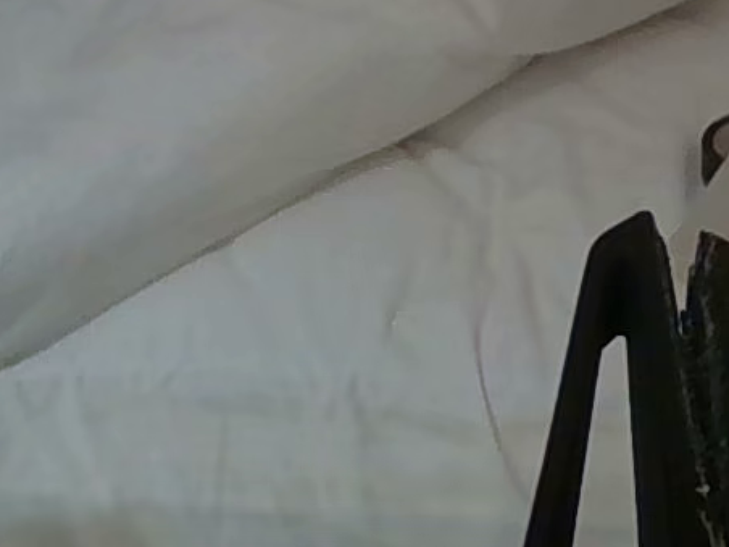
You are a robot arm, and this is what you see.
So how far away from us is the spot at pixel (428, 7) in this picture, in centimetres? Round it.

48 cm

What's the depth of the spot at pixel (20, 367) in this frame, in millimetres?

492 mm

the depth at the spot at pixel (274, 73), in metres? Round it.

0.47 m

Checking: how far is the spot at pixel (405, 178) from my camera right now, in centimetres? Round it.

50 cm

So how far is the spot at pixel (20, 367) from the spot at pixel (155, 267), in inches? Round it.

3 in

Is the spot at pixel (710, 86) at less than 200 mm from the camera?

no

